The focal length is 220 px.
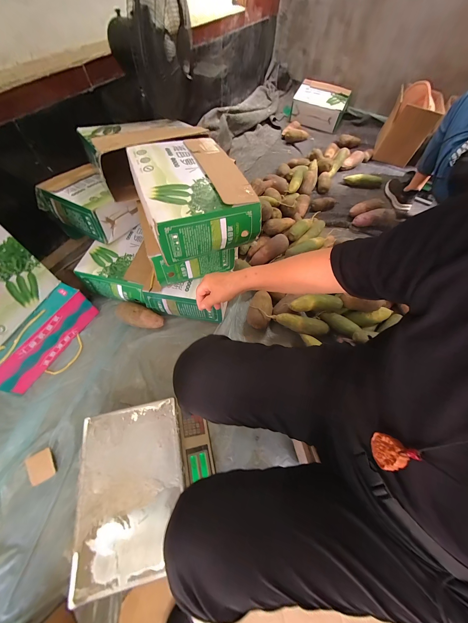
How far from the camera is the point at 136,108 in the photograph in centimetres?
87.0

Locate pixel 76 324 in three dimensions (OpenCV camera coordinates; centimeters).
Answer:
(-55.0, 4.7, 77.4)

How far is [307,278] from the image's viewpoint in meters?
0.385

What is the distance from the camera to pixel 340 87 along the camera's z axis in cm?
163.2

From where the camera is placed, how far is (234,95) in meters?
1.643

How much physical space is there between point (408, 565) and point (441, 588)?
39 millimetres

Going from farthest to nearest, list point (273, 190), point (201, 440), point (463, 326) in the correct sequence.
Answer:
point (273, 190)
point (201, 440)
point (463, 326)

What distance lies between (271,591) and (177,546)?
0.108 meters

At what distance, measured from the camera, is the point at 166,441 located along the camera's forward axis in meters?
0.558

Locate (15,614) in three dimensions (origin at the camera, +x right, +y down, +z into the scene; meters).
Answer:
(-0.466, 0.646, 0.474)

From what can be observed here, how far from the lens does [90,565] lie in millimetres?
440

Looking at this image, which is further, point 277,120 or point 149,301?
point 277,120

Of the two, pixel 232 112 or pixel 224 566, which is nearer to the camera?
pixel 224 566

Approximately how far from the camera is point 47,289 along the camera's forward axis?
2.284 ft

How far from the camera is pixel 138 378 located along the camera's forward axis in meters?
0.727

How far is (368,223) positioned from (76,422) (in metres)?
1.429

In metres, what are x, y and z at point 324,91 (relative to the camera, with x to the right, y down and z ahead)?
(0.657, -1.599, 1.615)

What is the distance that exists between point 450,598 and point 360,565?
0.347ft

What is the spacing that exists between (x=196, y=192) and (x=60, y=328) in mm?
604

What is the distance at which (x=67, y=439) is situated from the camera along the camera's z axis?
623 mm

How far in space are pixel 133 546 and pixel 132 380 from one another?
390mm

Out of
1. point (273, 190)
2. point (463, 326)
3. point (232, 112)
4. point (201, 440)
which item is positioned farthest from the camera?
point (232, 112)

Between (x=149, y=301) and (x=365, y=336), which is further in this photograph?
(x=149, y=301)
